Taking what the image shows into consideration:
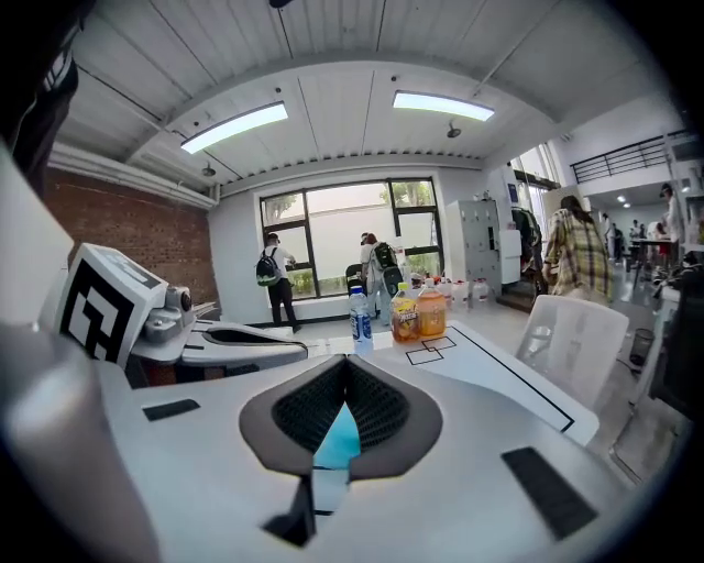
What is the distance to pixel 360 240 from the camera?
3.154m

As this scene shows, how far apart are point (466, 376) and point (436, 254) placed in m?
3.430

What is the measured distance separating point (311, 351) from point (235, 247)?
320.6 cm

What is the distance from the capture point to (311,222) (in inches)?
122.66

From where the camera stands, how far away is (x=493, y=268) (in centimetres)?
246.5

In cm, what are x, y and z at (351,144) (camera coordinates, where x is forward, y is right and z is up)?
(225.1, 5.9, 209.3)

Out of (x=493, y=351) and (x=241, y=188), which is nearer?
(x=493, y=351)

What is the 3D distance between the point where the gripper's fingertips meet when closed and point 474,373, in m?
0.429

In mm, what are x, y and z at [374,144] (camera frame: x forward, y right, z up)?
(2288, 437, 2144)

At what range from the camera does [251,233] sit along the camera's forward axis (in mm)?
2870

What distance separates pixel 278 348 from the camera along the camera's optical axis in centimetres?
12.9

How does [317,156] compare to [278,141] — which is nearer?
[278,141]

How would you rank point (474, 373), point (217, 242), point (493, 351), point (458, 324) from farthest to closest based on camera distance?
point (217, 242) > point (458, 324) > point (493, 351) > point (474, 373)

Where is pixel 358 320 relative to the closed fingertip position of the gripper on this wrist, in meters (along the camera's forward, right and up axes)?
(0.439, 0.041, -0.097)

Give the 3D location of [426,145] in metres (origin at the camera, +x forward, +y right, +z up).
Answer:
(2.315, 1.373, 2.279)

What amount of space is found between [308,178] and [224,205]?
1.815 m

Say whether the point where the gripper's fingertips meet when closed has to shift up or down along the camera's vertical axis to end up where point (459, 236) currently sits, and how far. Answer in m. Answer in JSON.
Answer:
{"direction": "up", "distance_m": 0.722}

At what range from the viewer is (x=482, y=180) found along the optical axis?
2735 millimetres

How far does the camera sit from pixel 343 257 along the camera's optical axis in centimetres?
318.1

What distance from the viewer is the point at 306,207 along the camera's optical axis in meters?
3.064

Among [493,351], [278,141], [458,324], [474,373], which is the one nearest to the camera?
[474,373]

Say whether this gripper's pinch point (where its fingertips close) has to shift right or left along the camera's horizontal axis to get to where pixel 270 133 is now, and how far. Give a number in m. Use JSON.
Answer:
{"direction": "left", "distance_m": 1.020}

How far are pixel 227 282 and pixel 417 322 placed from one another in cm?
360.7

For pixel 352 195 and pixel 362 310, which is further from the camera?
pixel 352 195

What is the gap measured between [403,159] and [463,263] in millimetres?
2133

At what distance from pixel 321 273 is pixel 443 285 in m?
2.272

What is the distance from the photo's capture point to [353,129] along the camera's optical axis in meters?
1.884
